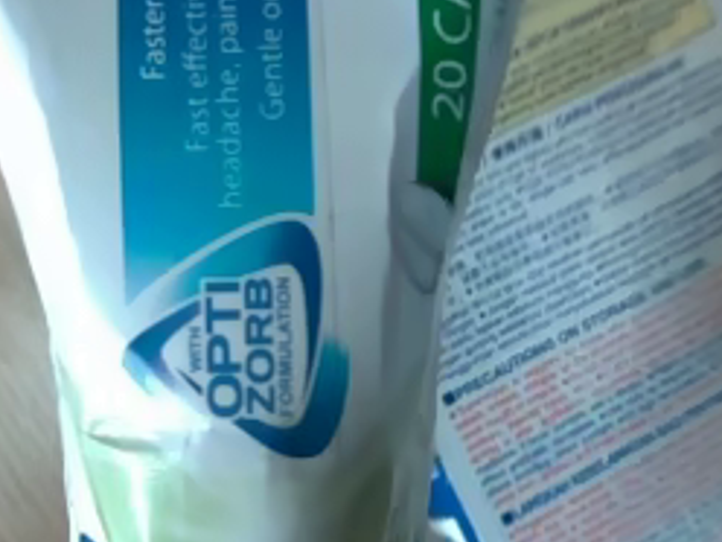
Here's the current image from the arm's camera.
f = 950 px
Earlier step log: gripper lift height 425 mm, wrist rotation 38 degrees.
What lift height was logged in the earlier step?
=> 425 mm
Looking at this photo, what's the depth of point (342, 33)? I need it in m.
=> 0.076
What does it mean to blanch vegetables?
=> Boil them briefly, then cool them in ice water.
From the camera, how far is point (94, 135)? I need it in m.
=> 0.073
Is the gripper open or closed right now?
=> No gripper fingers can be clearly made out in the photo, so I can't tell whether it is open or closed.
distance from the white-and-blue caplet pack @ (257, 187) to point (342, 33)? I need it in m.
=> 0.014
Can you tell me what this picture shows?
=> It shows a close-up of a white pack with blue and green printing turned on its side, next to a pale printed surface with lines of blue and red text.
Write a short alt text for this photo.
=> Close-up of a shiny white, blue and green medicine pack beside a sheet or pack covered in small print.
